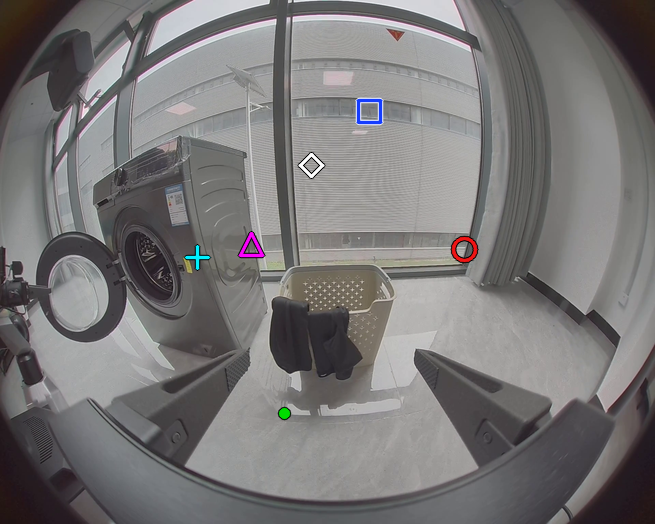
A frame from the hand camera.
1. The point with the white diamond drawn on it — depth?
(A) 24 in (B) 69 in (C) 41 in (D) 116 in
C
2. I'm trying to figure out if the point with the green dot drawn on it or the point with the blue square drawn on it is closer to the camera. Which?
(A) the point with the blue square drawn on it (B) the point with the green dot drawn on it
B
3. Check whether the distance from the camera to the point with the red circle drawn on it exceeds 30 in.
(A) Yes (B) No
A
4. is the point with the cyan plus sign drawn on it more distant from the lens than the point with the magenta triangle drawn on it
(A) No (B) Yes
A
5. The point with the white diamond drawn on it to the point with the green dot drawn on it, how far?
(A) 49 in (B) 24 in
A
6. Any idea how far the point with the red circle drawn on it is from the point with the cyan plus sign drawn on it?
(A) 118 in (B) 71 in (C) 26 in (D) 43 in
B
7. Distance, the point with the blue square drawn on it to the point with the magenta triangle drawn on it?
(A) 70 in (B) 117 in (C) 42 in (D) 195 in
C
